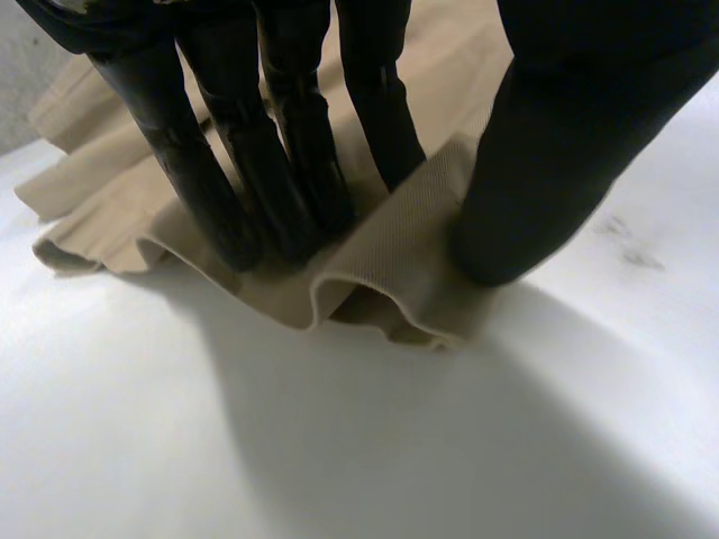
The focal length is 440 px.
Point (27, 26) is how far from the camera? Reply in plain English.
It's roughly 54.2 centimeters from the lens.

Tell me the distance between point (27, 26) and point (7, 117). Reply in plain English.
approx 11.7 centimeters

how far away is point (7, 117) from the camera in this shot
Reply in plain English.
Somewhere near 57.1 centimeters.

